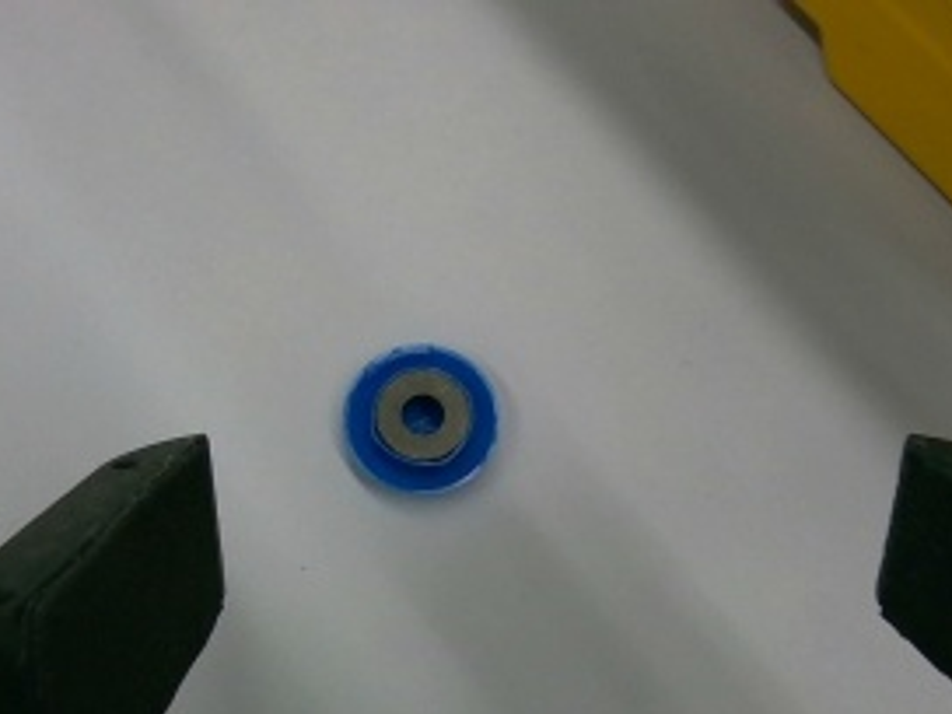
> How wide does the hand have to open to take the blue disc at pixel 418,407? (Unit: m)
It measures about 0.029 meters.
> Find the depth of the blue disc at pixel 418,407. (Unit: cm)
Close to 15.1 centimeters.
